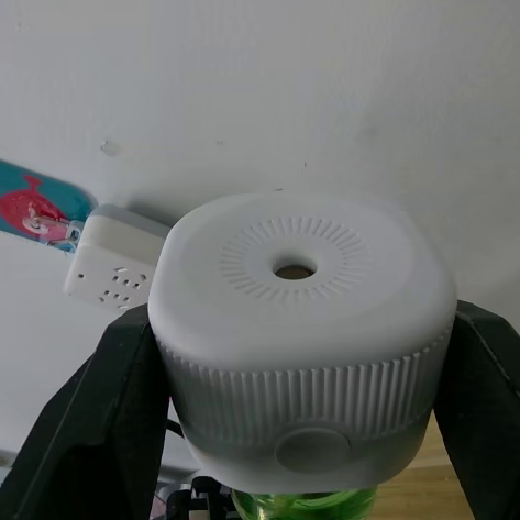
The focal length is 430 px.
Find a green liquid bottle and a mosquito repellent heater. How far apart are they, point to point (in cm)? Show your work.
Green liquid bottle: at (313, 510), depth ~ 9.6 cm
Mosquito repellent heater: at (300, 308), depth ~ 7.1 cm
Gap across the image ~ 5.0 cm
Depth gap = 9.6 - 7.1 = 2.5 cm
Straight-line distance = sqrt(gap across the image**2 + depth gap**2) = sqrt(5.0**2 + 2.5**2) = 5.6 cm
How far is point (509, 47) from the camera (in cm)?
14.9
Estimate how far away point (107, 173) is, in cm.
22.9
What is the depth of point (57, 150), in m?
0.219
